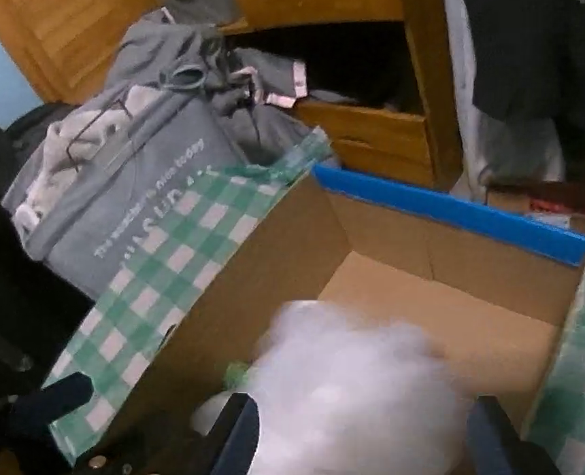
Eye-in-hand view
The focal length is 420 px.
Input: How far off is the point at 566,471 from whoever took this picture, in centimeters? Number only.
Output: 19.7
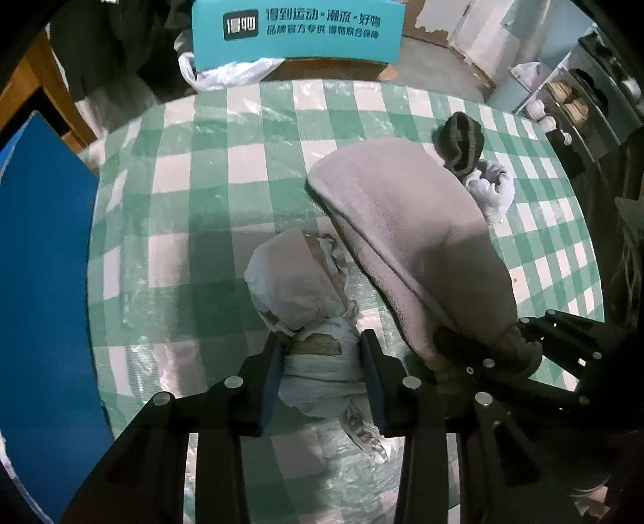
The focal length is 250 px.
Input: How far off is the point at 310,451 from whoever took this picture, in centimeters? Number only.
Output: 12.9
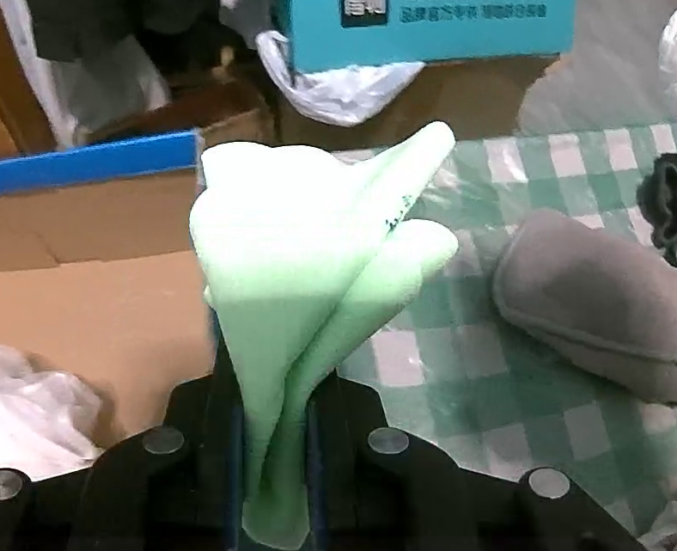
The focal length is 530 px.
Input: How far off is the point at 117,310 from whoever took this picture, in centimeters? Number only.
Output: 32.8
